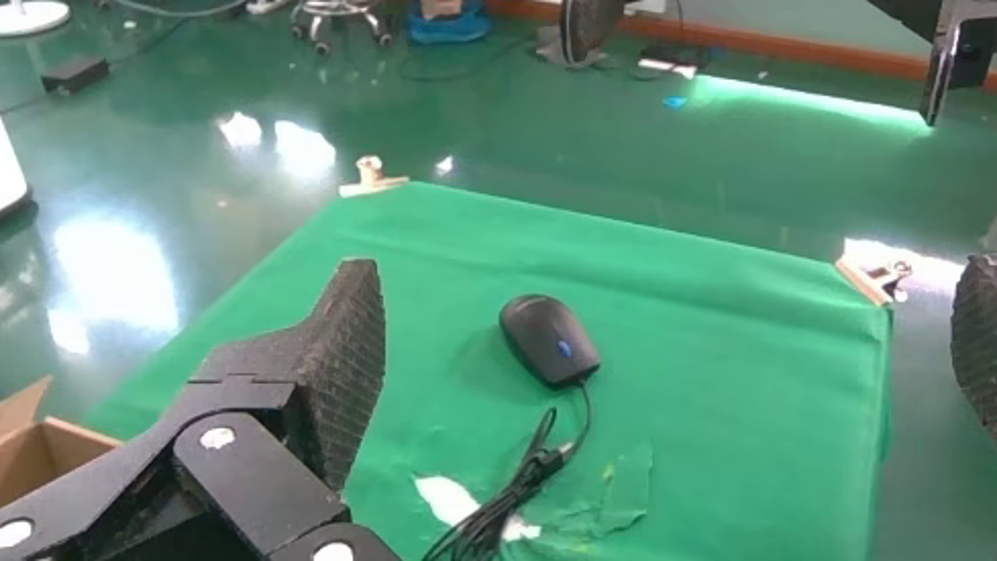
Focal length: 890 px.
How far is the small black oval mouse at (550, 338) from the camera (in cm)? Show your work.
Real size: about 6.1 cm
Endpoints: (520, 359), (579, 320)
Size in pixels = sqrt((579 - 520)^2 + (359 - 320)^2) = 71 px
Depth = focal length * real size / size in pixels = 890 * 6.1 / 71 = 76.5 cm
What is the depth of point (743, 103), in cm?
299.1
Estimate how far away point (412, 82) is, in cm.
310.8
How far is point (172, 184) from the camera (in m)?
2.49
